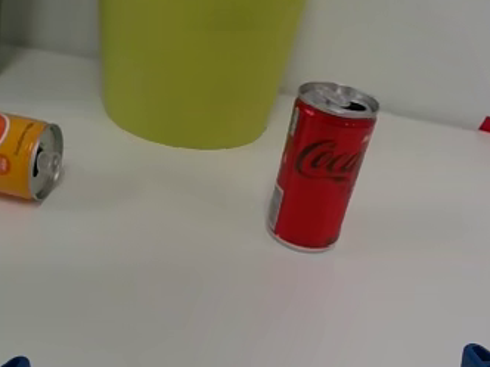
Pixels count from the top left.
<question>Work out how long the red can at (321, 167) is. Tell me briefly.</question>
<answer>About 111 millimeters.</answer>
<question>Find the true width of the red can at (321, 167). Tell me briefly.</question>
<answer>That'd be about 50 millimeters.</answer>
